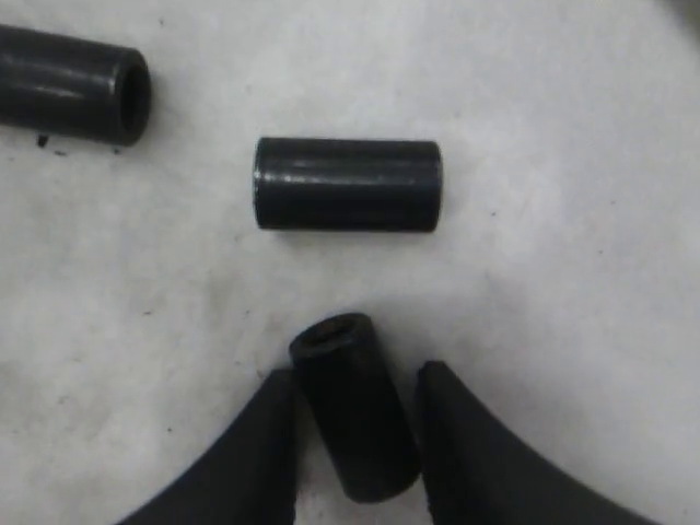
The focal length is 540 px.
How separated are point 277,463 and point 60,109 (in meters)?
0.068

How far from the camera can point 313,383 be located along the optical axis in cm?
10.1

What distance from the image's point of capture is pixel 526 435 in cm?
11.8

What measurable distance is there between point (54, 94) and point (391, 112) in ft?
0.190

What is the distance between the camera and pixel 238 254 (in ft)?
0.358

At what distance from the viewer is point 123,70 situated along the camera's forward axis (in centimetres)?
8.9

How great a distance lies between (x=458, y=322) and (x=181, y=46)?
0.077m

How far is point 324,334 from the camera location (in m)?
0.108

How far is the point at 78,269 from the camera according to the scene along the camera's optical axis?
11.0cm

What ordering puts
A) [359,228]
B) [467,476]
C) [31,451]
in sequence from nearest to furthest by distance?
[467,476], [359,228], [31,451]

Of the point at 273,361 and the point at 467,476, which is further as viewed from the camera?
the point at 273,361

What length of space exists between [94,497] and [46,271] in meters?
0.053

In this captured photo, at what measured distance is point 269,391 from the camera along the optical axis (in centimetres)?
10.1

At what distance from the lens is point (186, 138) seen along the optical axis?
10.4cm

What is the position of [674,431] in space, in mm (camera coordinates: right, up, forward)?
(70, -42, 117)

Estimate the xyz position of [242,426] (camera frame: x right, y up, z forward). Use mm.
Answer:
(-18, -31, 90)

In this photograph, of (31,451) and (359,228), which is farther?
(31,451)

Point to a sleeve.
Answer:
(356, 439)
